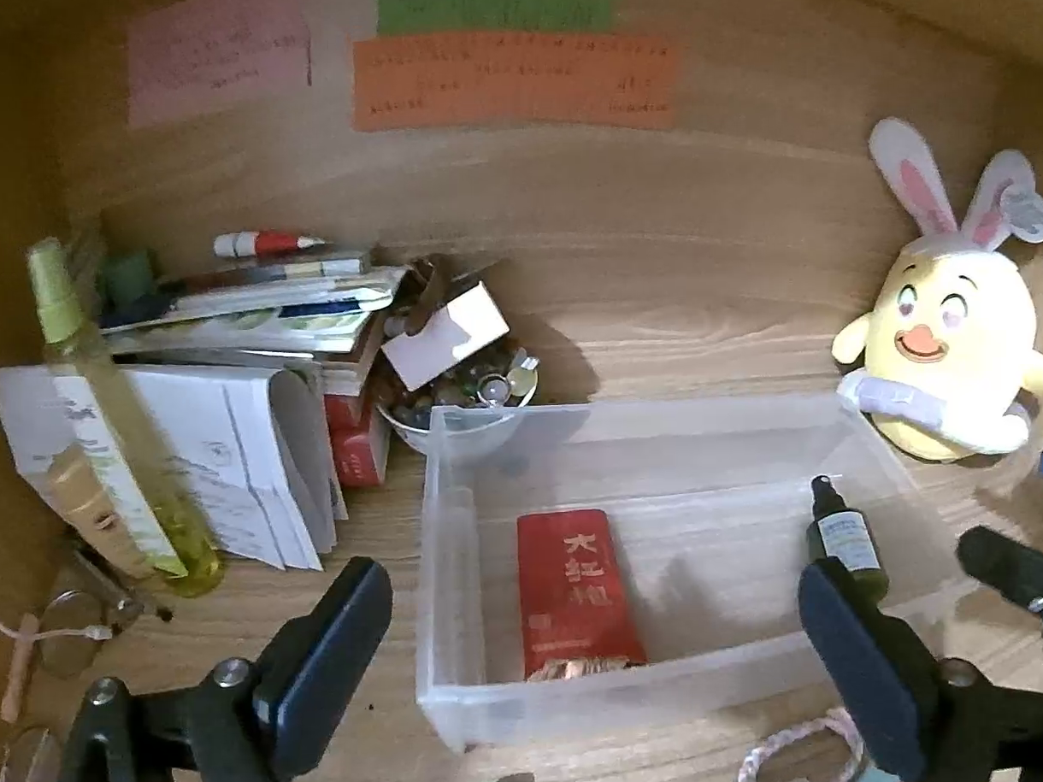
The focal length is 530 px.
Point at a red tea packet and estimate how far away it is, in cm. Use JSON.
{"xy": [574, 611], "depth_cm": 24.6}
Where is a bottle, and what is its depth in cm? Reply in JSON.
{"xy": [840, 534], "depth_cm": 26.9}
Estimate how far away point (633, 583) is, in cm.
28.6
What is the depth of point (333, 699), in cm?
7.5
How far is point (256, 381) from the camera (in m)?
0.195
